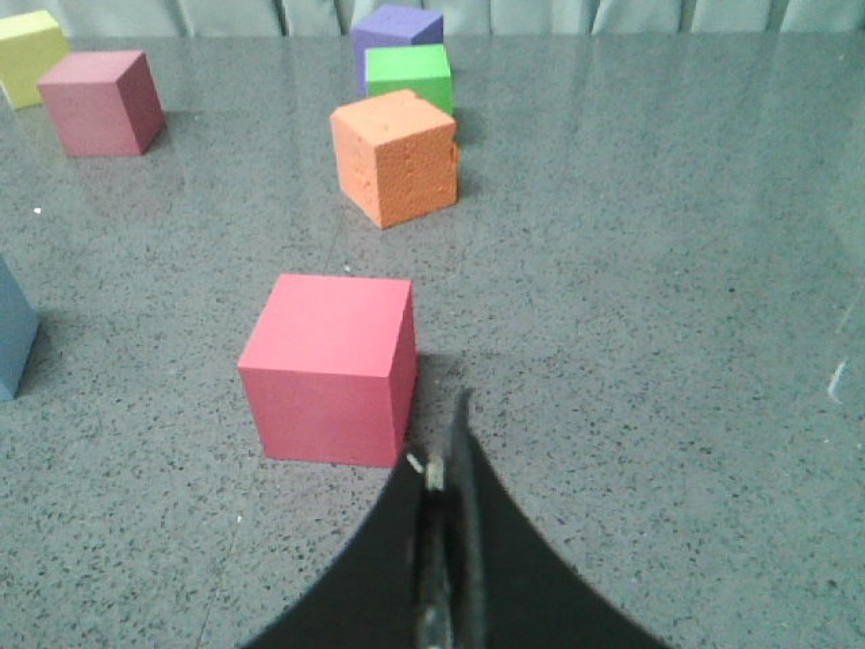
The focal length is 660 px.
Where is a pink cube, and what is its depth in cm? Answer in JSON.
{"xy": [329, 358], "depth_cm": 26.6}
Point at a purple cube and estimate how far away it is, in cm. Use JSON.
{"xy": [395, 26], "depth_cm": 56.1}
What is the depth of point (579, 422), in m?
0.313
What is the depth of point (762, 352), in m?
0.344
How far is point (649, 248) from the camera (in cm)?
41.5
